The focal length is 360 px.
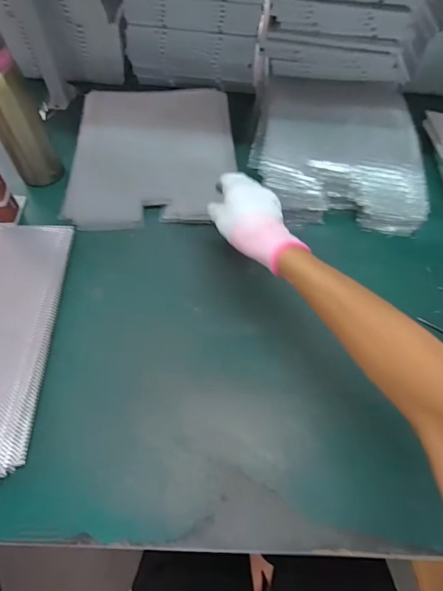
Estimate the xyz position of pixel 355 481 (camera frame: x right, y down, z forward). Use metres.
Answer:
(0.164, 0.227, 0.443)

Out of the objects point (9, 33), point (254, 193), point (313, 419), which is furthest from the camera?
point (9, 33)

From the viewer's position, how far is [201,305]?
54.8 centimetres

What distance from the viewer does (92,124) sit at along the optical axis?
633mm

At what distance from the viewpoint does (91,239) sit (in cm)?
55.0

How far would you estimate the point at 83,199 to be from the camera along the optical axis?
0.578 m

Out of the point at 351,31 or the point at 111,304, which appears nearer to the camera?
the point at 111,304

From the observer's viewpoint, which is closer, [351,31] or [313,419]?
[313,419]

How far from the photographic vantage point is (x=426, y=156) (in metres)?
0.687

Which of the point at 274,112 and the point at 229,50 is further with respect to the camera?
the point at 229,50

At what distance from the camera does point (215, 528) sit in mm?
380

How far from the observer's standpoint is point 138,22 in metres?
0.683

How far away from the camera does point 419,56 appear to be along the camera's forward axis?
2.413 feet

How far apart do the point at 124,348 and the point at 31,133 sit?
1.182 ft

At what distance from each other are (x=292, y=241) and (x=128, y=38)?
598 millimetres

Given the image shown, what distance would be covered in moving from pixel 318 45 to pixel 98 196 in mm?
497

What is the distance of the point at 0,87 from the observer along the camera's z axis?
491 millimetres

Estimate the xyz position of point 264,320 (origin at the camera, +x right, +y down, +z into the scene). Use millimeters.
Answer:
(65, 37, 542)

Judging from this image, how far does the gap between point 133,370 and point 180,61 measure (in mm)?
624

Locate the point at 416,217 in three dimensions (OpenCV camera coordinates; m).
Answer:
(0.306, -0.122, 0.570)

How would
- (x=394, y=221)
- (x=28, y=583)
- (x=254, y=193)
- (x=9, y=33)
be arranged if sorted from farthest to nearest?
(x=28, y=583) > (x=9, y=33) > (x=394, y=221) > (x=254, y=193)

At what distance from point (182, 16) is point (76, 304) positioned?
0.570m

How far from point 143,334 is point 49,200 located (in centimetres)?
32.3
